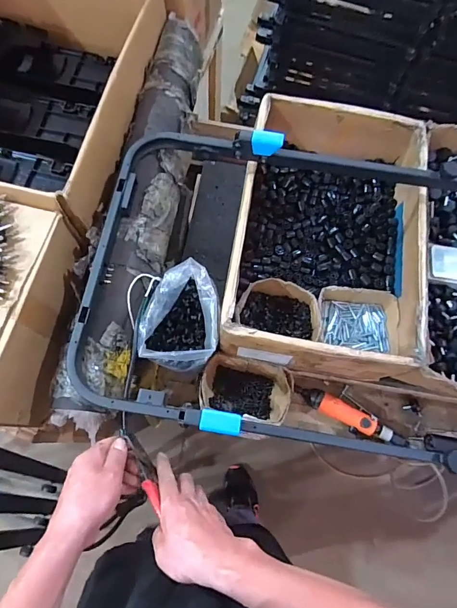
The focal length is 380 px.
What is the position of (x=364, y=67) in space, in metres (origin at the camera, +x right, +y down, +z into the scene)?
(0.621, -1.080, 1.750)

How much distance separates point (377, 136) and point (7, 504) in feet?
3.288

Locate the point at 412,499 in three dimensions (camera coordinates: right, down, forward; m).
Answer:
(0.579, 0.617, 1.205)

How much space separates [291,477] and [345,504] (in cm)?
19.3

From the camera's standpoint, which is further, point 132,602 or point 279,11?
point 279,11

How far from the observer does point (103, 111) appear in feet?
2.219

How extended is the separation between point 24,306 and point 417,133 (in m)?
0.813

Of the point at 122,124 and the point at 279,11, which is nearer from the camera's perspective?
the point at 122,124

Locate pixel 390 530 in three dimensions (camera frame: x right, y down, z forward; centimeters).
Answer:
(52.7, 73.9, 124.6)

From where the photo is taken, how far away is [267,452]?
137.2cm

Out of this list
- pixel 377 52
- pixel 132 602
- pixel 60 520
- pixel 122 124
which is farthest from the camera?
pixel 377 52

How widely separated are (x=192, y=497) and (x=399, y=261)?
0.609m

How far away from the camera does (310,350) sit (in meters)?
0.635

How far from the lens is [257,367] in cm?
77.0

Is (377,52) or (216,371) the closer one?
(216,371)

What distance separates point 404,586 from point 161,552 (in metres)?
1.176

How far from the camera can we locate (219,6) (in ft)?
3.637

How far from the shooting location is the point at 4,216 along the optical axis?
608 millimetres

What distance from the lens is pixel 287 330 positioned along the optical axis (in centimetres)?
77.1

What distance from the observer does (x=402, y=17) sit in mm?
1537

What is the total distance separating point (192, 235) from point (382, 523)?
111.3 centimetres

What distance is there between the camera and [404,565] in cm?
122.9

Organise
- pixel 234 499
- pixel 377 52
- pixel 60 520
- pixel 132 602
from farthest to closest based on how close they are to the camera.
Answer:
pixel 377 52
pixel 234 499
pixel 132 602
pixel 60 520
